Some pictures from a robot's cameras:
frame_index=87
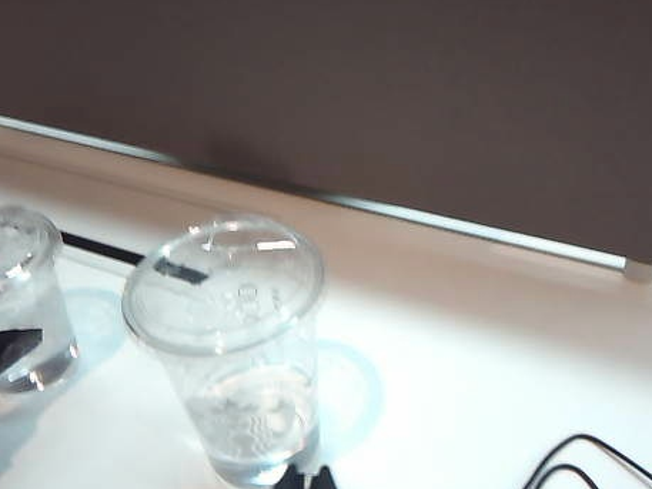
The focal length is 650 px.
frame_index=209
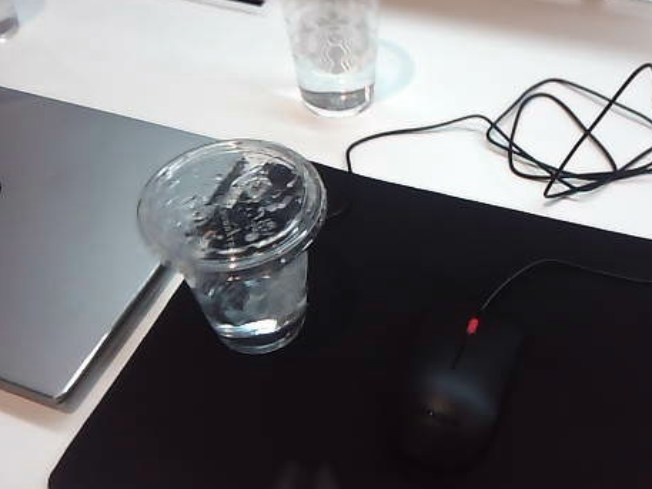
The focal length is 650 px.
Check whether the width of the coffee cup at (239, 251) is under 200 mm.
yes
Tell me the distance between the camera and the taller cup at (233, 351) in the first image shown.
283 mm
